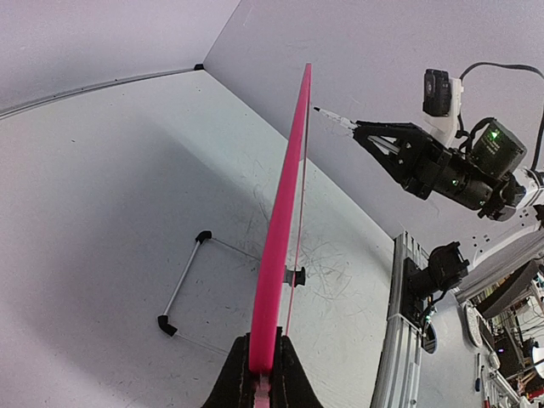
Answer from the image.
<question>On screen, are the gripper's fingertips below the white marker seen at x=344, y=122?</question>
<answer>Yes.</answer>
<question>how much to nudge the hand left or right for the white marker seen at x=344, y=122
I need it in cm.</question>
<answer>Best guess: 9.1 centimetres to the right.</answer>
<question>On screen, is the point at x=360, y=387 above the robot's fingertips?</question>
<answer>No.</answer>
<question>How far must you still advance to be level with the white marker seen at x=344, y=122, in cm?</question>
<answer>26.3 centimetres in the pointing direction.</answer>
